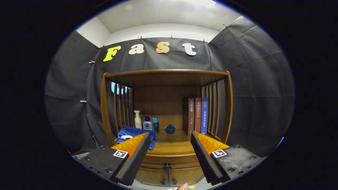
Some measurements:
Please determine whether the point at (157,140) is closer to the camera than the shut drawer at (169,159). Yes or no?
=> no
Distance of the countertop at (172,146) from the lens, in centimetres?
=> Estimated at 35.5 cm.
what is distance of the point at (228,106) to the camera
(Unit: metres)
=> The depth is 0.297 m.
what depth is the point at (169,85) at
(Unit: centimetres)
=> I'd say 58.6 cm.
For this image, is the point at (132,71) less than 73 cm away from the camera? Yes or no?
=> no
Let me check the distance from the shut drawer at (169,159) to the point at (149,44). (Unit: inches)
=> About 55.5 in, straight-line.
